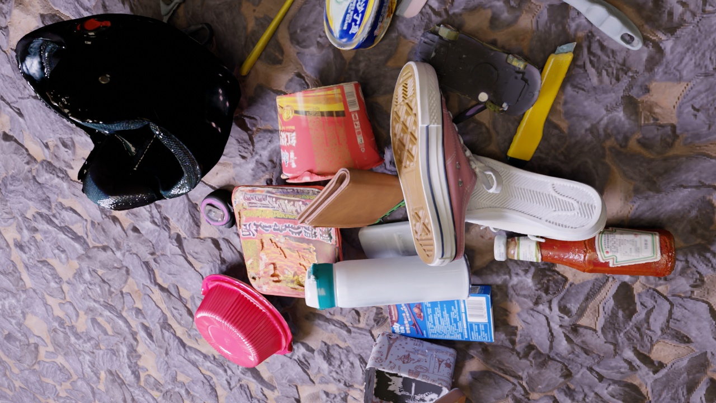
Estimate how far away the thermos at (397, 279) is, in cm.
71.2
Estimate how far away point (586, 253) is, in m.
0.621
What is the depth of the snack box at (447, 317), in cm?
77.4
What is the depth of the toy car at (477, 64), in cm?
61.0
